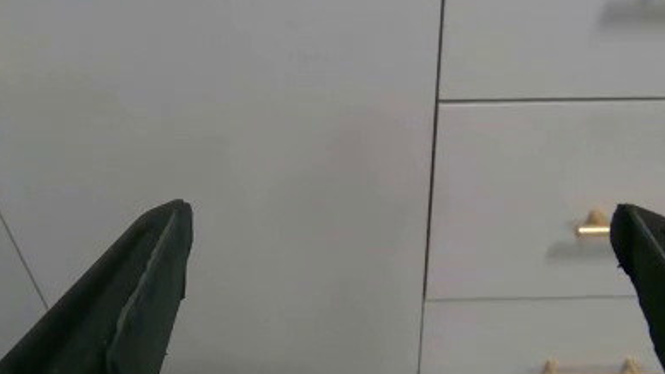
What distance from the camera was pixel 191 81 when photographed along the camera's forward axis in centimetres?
43.8

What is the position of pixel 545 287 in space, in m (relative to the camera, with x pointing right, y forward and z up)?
(0.211, 0.537, -0.099)

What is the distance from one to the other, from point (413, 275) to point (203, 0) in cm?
30.1

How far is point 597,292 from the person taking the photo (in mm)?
540

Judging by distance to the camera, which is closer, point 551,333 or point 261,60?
point 261,60

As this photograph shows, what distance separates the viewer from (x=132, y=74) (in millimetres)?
438

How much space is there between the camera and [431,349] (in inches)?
23.29

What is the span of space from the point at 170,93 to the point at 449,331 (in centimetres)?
35.8

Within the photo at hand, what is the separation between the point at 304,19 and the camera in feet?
1.337

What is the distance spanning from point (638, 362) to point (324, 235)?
1.276 ft

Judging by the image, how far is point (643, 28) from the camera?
0.401 m

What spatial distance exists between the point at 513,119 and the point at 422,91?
3.02 inches

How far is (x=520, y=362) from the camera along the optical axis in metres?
0.600

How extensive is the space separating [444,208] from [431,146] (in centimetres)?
6.3

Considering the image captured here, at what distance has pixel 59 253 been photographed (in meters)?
0.549

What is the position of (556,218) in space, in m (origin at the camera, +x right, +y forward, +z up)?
(0.201, 0.491, -0.028)

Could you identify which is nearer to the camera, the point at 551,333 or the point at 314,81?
the point at 314,81

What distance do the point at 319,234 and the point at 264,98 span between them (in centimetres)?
13.8

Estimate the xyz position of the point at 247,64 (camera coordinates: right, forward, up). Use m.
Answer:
(-0.062, 0.428, 0.090)

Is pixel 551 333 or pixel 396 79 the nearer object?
pixel 396 79

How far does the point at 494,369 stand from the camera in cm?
60.9
